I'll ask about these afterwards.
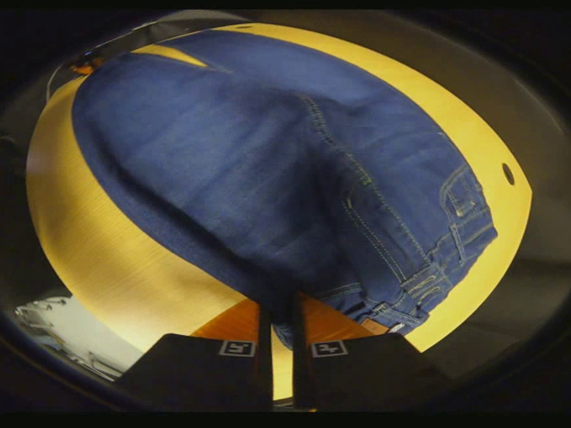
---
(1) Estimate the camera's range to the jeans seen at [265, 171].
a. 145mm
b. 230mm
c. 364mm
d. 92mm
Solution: a
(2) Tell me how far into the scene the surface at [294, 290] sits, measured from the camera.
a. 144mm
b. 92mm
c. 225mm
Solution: a
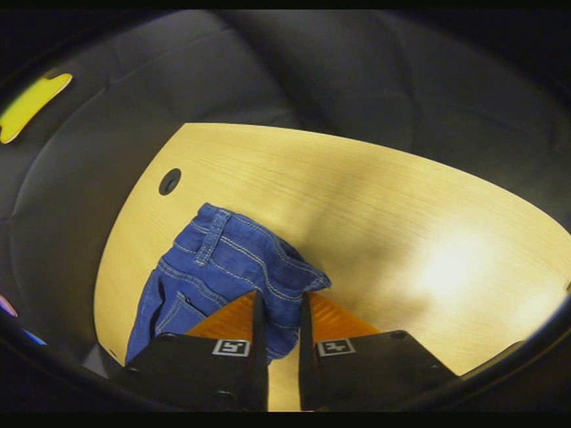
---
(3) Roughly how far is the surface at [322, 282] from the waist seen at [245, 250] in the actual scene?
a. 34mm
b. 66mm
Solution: b
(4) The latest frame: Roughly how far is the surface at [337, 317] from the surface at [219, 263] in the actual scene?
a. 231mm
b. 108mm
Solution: b
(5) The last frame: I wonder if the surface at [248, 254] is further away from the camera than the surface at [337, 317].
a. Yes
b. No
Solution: a
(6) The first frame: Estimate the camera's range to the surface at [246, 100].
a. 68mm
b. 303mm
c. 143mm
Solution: c
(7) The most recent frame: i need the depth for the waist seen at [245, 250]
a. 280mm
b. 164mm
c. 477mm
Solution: b
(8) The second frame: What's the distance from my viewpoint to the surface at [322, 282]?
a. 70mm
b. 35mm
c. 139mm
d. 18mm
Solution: c
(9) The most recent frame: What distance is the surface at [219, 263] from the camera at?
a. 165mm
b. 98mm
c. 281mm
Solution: a
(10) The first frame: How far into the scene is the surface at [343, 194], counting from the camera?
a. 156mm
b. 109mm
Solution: a
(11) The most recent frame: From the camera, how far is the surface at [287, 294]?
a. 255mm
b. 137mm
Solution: b
